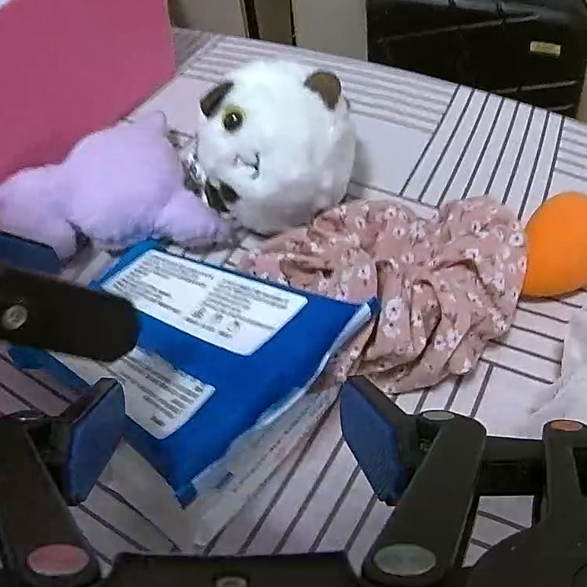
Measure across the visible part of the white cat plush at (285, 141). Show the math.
Actual size ≈ 7.1 cm
Edges: (194, 167), (353, 122)
Size in pixels = √((353 - 194)² + (167 - 122)²) = 165 px
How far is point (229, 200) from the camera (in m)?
0.250
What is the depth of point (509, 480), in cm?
8.2
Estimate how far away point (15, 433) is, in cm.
8.8
